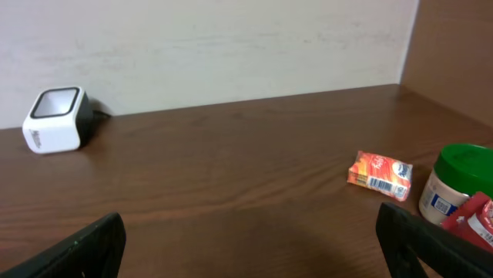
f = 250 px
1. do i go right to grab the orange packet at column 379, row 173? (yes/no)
Yes.
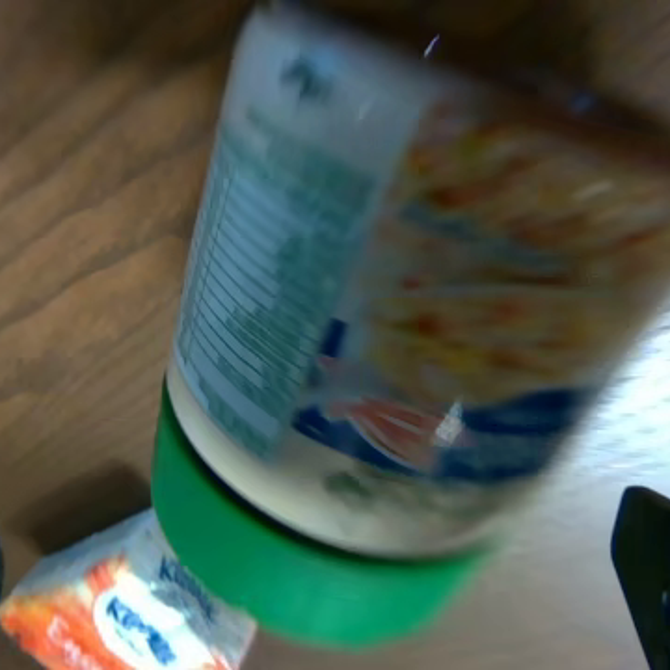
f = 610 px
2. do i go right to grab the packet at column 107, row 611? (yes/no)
No.
